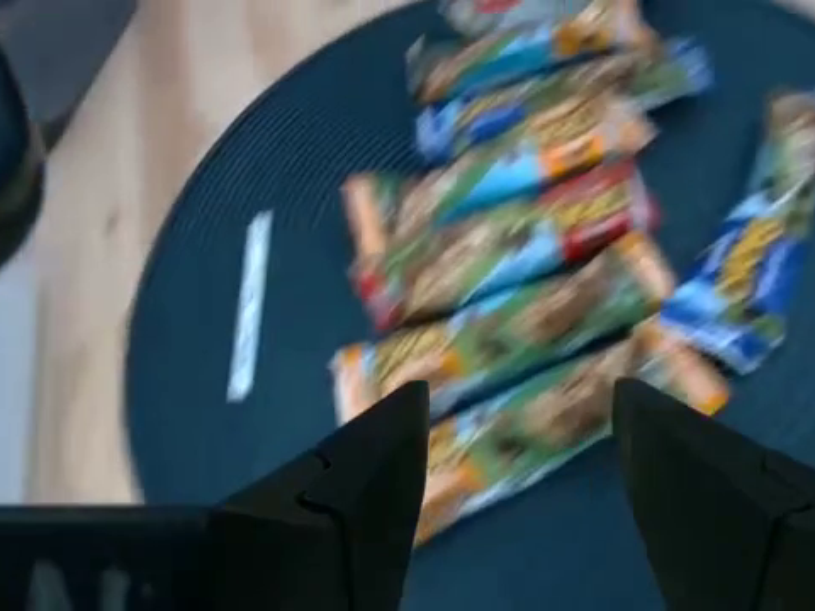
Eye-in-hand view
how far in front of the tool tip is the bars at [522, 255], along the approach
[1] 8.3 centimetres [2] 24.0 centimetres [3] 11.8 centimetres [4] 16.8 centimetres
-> [3]
